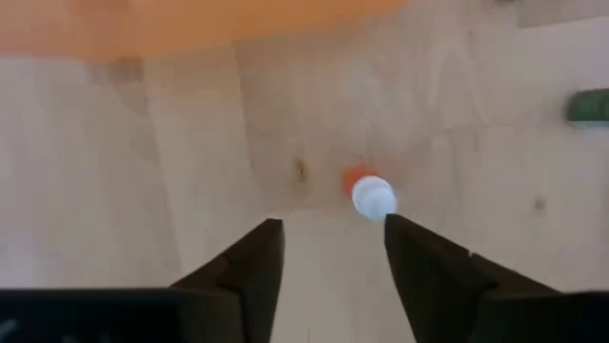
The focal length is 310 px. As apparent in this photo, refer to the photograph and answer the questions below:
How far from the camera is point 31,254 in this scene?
16.0cm

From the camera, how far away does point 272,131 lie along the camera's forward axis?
0.15 meters

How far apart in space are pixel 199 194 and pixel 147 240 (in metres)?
0.04

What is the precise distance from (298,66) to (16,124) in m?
0.14

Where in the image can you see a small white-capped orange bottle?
(368, 193)

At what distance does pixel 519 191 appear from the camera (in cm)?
15.7

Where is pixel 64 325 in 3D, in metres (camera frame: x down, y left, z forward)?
(0.018, 0.028, 0.035)

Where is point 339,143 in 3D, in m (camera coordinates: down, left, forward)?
(-0.015, -0.016, 0.152)

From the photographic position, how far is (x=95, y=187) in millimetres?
154

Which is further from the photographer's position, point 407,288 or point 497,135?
point 497,135

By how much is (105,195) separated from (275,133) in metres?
0.09

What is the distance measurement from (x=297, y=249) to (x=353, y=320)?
0.05 m

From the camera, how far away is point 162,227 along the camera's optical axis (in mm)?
158

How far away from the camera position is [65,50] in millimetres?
144

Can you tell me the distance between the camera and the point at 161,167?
153mm

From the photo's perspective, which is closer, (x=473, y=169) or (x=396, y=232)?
(x=396, y=232)

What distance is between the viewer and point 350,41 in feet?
0.48
